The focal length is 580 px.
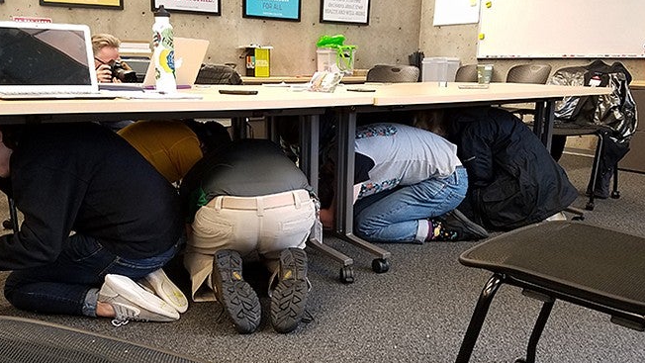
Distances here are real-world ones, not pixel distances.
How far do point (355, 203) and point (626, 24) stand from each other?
11.3ft

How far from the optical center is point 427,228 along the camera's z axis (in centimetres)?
265

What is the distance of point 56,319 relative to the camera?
1773 mm

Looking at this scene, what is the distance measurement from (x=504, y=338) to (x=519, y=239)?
65 centimetres

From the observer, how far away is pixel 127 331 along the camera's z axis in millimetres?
1707

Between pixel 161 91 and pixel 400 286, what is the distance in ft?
3.55

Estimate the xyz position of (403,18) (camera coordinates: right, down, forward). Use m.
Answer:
(0.86, -1.74, 6.22)

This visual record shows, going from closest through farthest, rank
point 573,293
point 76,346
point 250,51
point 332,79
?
point 76,346 → point 573,293 → point 332,79 → point 250,51

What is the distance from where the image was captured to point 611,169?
3.57m

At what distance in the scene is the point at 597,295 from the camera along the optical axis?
36.0 inches

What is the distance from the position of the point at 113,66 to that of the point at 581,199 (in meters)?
2.79

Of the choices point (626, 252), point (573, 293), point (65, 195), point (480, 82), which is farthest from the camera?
point (480, 82)

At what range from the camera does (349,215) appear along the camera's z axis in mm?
2470

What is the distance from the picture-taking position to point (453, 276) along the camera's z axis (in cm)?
223

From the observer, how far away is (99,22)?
4.51m

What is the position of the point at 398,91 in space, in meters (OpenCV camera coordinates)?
(0.33, -0.40, 2.56)

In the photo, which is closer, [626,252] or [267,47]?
[626,252]

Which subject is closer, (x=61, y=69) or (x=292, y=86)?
(x=61, y=69)

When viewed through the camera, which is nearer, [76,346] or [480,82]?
[76,346]

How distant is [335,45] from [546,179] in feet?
10.3

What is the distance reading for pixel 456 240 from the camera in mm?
2691

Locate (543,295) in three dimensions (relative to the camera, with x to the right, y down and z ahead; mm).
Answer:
(395, 204, 1038)

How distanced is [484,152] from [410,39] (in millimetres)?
3823
